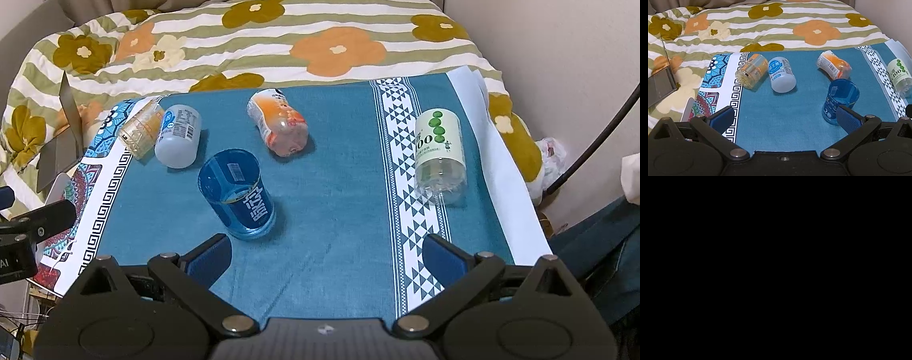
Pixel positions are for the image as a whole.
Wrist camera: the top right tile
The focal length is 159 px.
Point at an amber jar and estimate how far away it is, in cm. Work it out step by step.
Pixel: (751, 71)
Edge pixels: (741, 83), (765, 58)
Size in pixels = √((765 − 741)² + (83 − 58)²) = 35 px
True size ≈ 9.2 cm
Depth = focal length × true size ÷ size in pixels = 159 × 9.2 ÷ 35 = 41.8 cm
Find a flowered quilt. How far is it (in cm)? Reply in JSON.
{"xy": [767, 25], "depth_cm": 100.4}
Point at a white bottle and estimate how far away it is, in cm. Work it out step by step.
Pixel: (780, 74)
Edge pixels: (778, 56), (785, 92)
Size in pixels = √((785 − 778)² + (92 − 56)²) = 37 px
True size ≈ 9.3 cm
Depth = focal length × true size ÷ size in pixels = 159 × 9.3 ÷ 37 = 40.0 cm
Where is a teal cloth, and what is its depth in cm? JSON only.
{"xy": [788, 115], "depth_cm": 35.7}
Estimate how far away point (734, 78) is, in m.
0.44
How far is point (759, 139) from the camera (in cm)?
31.3
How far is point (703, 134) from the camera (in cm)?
7.2
